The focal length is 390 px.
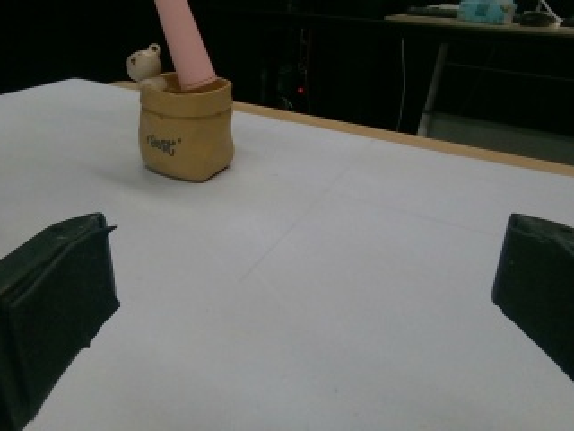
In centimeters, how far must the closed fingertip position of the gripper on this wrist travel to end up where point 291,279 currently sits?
12.4

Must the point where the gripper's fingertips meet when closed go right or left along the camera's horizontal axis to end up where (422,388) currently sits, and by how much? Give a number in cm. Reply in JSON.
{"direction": "right", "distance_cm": 5.6}

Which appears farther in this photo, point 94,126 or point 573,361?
point 94,126

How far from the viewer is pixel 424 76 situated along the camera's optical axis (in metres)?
1.585

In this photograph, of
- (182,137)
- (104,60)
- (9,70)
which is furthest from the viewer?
(104,60)

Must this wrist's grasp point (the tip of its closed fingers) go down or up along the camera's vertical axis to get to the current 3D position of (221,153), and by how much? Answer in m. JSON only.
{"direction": "up", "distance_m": 0.062}

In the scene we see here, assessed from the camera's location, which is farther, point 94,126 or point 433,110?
point 433,110

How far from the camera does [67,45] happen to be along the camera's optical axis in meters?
1.292

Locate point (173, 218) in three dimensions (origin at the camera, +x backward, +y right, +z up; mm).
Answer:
(-284, -84, -2)

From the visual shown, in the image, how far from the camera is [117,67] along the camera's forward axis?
58.30 inches

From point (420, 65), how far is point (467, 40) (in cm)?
56.6

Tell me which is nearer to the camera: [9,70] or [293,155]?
[293,155]

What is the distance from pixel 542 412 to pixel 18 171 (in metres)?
0.407

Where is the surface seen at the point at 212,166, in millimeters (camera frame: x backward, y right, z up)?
(-334, -65, 43)

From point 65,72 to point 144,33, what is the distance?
337 mm

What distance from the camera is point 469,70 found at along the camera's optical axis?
152.4 centimetres

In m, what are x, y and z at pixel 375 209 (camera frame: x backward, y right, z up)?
(-0.309, 0.069, 0.005)

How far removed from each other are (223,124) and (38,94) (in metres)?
0.391

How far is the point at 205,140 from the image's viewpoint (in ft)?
1.046

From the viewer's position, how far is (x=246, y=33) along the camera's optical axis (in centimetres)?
155.6

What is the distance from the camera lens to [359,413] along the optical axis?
0.163 metres

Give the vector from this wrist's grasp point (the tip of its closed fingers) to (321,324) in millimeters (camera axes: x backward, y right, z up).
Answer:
(-91, 14, -48)

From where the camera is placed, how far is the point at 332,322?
205 millimetres

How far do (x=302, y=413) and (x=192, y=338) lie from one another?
0.211 ft

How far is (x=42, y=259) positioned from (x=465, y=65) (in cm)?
172.6

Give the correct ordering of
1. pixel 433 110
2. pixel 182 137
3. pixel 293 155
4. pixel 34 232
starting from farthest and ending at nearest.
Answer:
pixel 433 110 > pixel 293 155 > pixel 182 137 > pixel 34 232

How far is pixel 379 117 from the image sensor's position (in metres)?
1.756
